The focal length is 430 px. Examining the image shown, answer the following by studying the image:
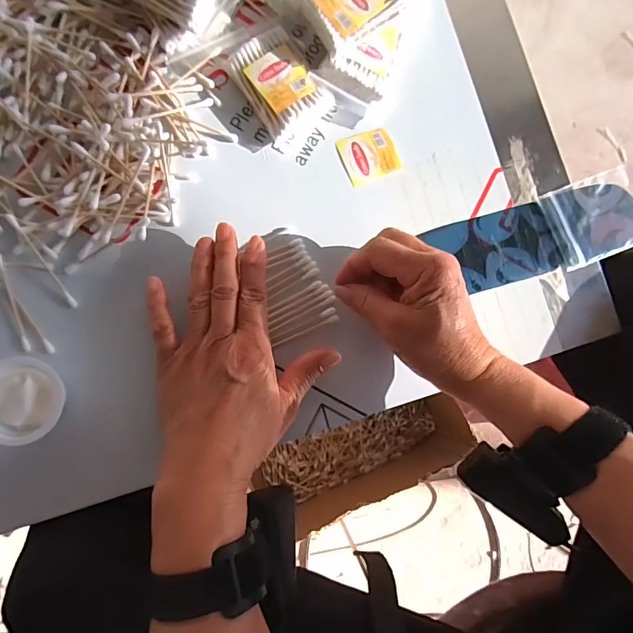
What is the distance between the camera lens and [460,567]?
0.773 metres

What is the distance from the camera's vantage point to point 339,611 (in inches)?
11.92

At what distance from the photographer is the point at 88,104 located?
1.039 feet

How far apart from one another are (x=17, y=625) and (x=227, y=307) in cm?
25.0

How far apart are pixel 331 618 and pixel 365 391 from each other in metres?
0.158

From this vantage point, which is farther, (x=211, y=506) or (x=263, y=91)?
(x=263, y=91)

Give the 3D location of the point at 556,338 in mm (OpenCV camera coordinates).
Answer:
(196, 18, 351)

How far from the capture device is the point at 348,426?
0.747m

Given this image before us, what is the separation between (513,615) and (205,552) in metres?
0.276

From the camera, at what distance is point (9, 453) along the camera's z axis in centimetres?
30.1

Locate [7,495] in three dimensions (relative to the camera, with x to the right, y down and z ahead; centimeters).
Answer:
(-21.5, 12.5, 30.1)

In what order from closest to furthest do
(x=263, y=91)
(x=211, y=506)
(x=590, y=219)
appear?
(x=211, y=506), (x=263, y=91), (x=590, y=219)

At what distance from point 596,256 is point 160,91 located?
0.375 metres

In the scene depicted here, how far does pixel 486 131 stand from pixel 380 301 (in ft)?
0.642

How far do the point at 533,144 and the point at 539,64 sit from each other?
2.542 ft

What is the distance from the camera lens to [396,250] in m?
0.272

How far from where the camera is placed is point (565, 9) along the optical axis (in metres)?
0.913

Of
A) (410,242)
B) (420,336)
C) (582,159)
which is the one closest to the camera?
(420,336)

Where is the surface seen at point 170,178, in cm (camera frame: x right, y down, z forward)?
(-11.0, -10.4, 32.6)

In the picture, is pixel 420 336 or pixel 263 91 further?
pixel 263 91

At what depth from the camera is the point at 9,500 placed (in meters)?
0.300

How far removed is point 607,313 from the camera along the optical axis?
1.183 feet

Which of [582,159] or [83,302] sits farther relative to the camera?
[582,159]
